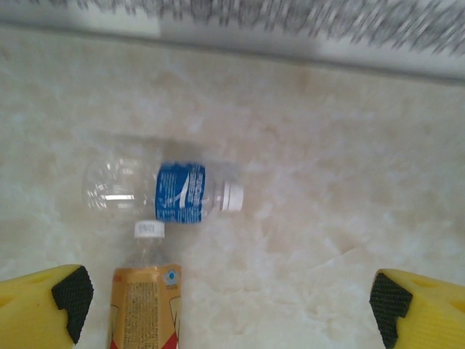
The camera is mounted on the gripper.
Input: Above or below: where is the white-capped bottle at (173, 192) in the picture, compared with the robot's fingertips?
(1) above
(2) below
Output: 1
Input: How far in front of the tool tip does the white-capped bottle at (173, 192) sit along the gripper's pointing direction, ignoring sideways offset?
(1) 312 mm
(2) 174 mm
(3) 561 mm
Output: 2
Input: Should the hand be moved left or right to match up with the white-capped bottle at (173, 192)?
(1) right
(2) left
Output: 2
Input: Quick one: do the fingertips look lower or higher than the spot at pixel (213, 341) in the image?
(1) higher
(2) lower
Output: 1
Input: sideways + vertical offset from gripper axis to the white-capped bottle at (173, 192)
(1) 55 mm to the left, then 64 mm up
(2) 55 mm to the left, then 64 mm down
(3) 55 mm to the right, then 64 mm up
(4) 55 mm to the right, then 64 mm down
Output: 2
